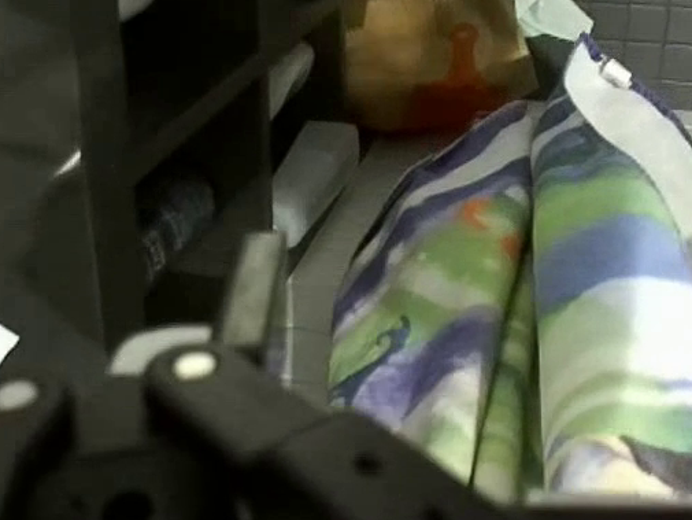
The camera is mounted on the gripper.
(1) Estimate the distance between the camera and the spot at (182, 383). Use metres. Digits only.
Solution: 0.113
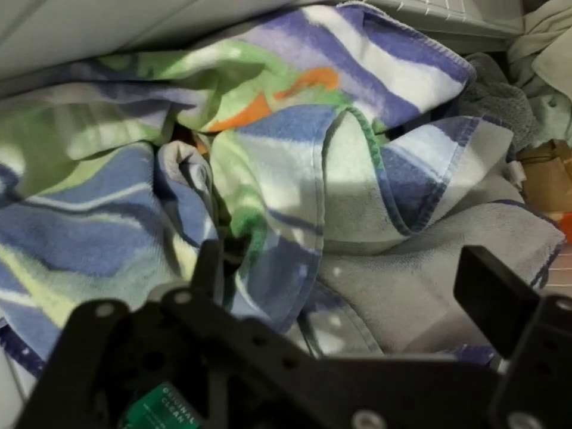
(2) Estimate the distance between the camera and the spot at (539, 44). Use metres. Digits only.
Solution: 1.057
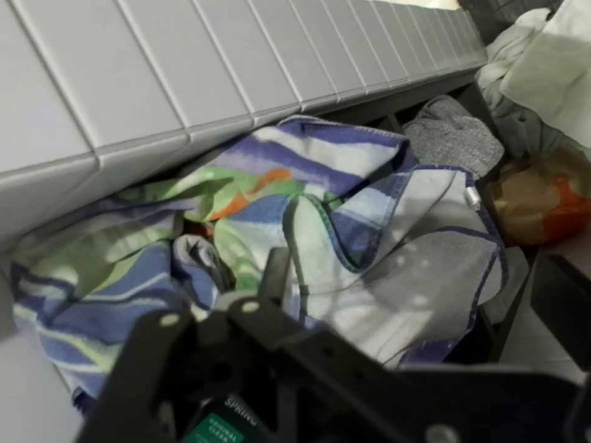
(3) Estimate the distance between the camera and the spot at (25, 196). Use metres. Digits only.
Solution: 0.291
